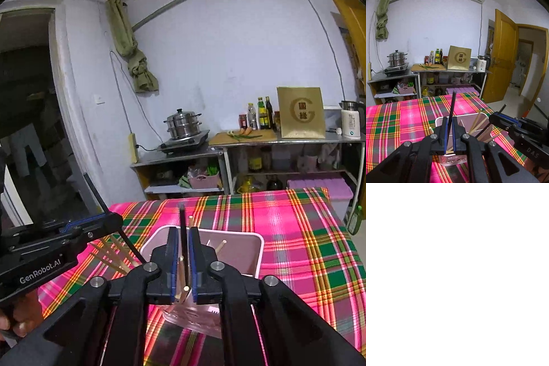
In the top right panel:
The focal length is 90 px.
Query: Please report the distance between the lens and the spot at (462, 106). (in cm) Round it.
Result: about 50 centimetres
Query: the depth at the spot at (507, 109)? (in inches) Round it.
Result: about 69 inches
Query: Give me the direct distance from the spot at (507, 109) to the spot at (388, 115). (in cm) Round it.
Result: about 210 centimetres
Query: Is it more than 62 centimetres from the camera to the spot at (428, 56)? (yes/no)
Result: yes
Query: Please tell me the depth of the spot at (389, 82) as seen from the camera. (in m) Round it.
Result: about 0.94 metres
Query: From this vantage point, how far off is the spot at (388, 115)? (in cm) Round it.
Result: about 33 centimetres
